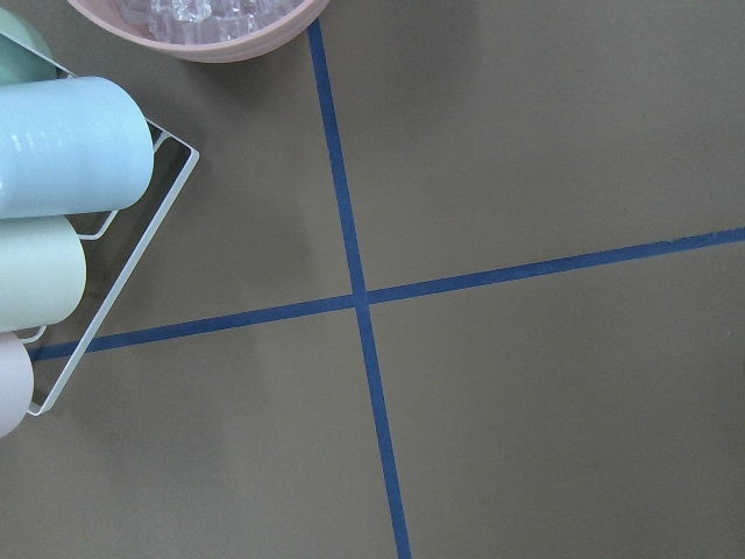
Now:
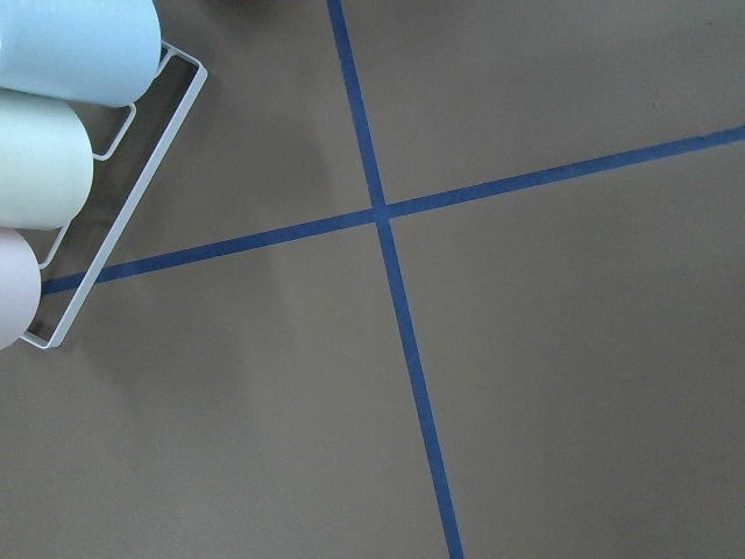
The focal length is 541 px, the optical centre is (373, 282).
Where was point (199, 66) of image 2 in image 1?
[191, 151]
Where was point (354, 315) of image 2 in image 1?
[330, 394]
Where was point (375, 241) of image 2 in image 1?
[354, 325]
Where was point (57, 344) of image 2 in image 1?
[48, 408]
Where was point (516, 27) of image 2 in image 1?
[499, 126]
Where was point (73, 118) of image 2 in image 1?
[67, 227]
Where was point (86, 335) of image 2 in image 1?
[75, 401]
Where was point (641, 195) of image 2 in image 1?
[608, 294]
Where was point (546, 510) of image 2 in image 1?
out of view
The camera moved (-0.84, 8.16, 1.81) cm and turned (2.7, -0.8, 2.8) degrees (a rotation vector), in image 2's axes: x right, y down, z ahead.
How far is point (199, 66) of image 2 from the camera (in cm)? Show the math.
In image 1: (191, 151)
Lens distortion: small
Corrected for the turn = (191, 151) rotated by (-2.7, 0.8, -2.8) degrees = (196, 187)
Disparity in y = 187 - 66 = 121 px
Pixels from centre = 187 - 282 = -95 px
Depth = (focal length * move down - pixels from centre * move ahead) / disparity = (541 * 8.16 - (-95) * 1.81) / 121 = (4414.56 - (-171.95)) / 121 = 4586.51 / 121 = 37.9 cm
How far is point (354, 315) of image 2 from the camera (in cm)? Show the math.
In image 1: (330, 394)
Lens distortion: small
Corrected for the turn = (330, 394) rotated by (-2.7, 0.8, -2.8) degrees = (343, 423)
Disparity in y = 423 - 315 = 108 px
Pixels from centre = 423 - 282 = 141 px
Depth = (focal length * move down - pixels from centre * move ahead) / disparity = (541 * 8.16 - 141 * 1.81) / 108 = (4414.56 - 255.21) / 108 = 4159.35 / 108 = 38.5 cm
